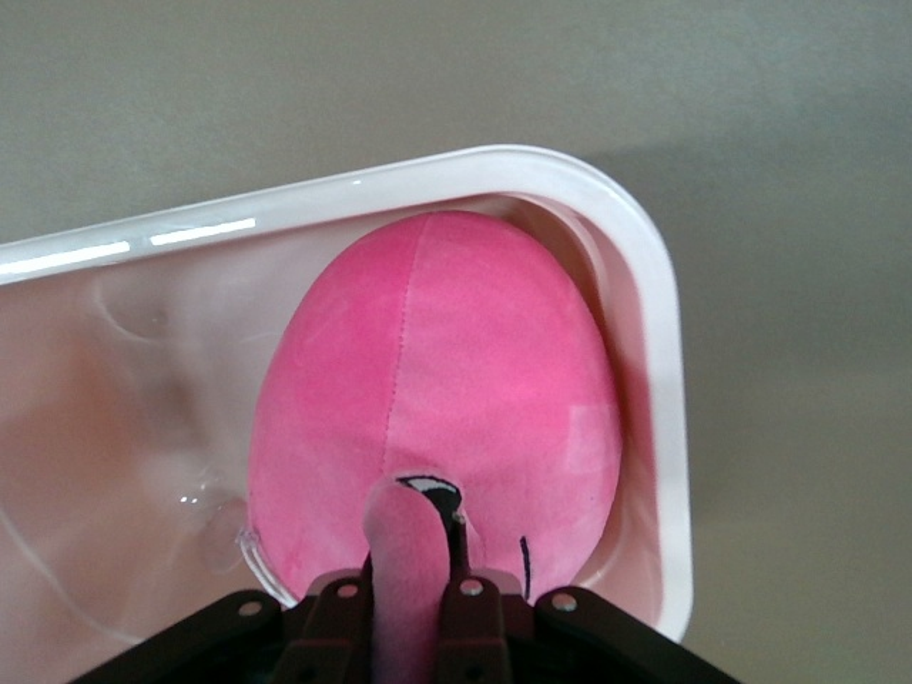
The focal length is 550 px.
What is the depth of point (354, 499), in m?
0.16
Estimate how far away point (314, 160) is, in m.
0.30
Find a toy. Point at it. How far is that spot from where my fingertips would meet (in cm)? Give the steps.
Where the fingertips would meet: at (423, 545), depth: about 16.4 cm
Toy: at (442, 371), depth: about 17.6 cm
Forward = object depth - fingertip depth = 17.6 - 16.4 = 1.2 cm
Right of the fingertips: about 0.5 cm
Down from the fingertips: about -5.1 cm
Distance = sqrt(forward^2 + right^2 + down^2) = sqrt(1.2^2 + 0.5^2 + (-5.1)^2) = 5.3 cm
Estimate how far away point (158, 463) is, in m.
0.36
